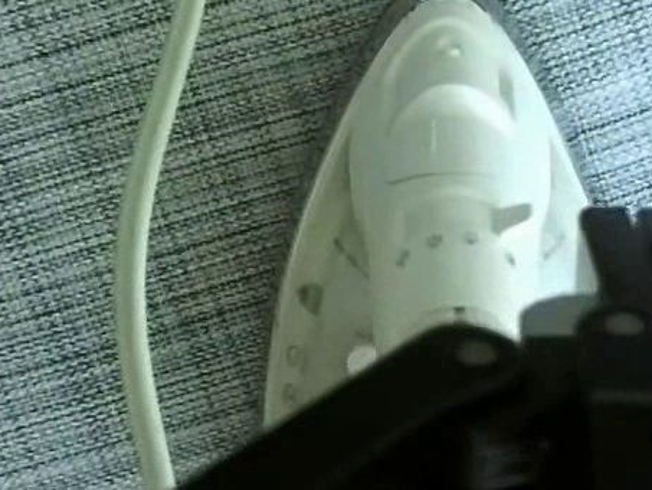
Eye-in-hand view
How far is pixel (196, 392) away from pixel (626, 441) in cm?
~26.5 cm

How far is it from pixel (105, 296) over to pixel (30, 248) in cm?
~2.7 cm

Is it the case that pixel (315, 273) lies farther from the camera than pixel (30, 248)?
Nope

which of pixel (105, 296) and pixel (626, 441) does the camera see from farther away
Pixel (105, 296)

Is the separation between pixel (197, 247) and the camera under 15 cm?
Nope

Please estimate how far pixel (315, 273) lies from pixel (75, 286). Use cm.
~9.1 cm

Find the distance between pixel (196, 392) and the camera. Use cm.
~35.2 cm

